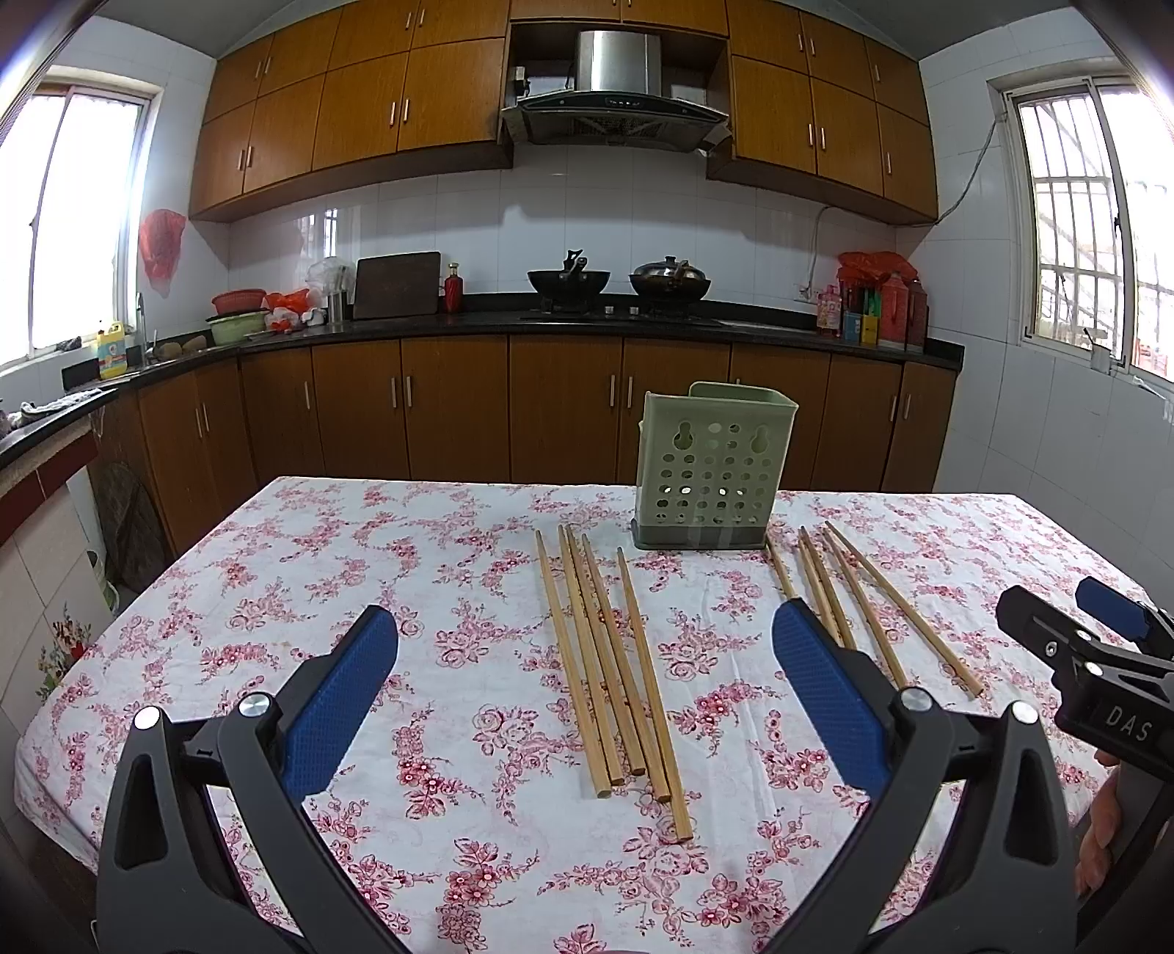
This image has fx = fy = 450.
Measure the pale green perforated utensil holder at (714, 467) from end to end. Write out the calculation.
Actual span ≈ 15.6 cm
Edge pixels: (705, 550), (722, 383)
Apparent span = √((722 − 705)² + (550 − 383)²) = 168 px
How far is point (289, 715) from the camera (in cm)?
6.3
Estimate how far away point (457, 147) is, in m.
1.35
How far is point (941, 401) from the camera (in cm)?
152.4
